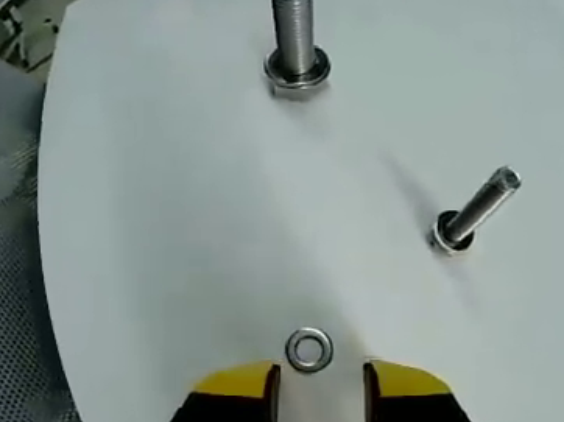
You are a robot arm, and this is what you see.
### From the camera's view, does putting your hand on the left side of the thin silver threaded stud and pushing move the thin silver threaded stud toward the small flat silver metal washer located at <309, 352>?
no

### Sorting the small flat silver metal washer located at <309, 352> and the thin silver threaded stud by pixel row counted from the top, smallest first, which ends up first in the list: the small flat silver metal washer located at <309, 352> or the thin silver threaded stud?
the thin silver threaded stud

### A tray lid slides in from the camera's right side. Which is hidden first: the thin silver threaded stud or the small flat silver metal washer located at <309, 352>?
the thin silver threaded stud

